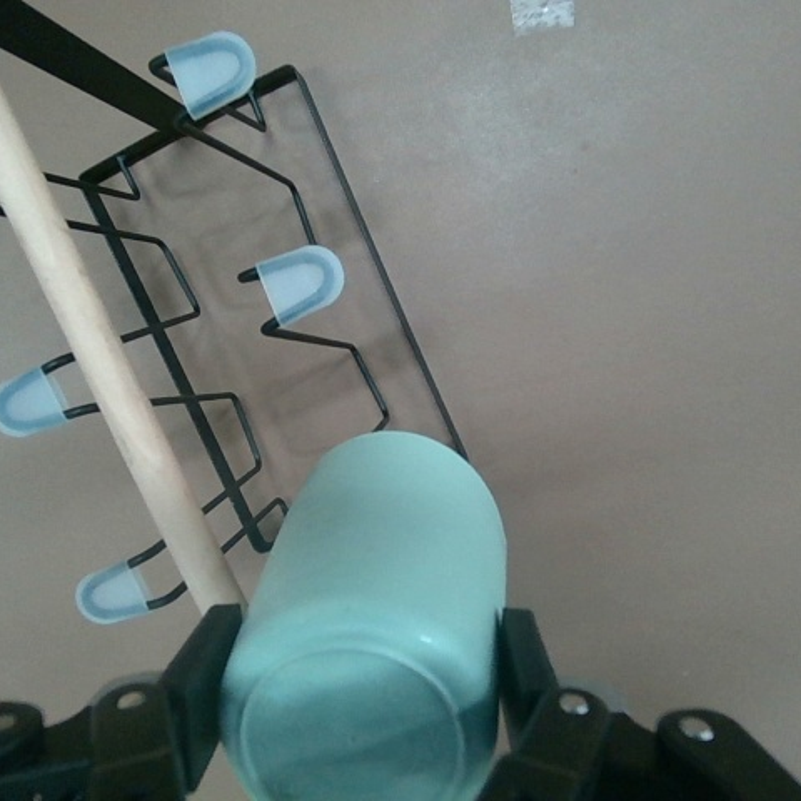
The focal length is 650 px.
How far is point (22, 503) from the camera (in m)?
0.39
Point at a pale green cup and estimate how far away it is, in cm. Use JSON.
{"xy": [359, 685], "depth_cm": 12.4}
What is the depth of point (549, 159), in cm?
32.4
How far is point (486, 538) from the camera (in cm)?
17.2
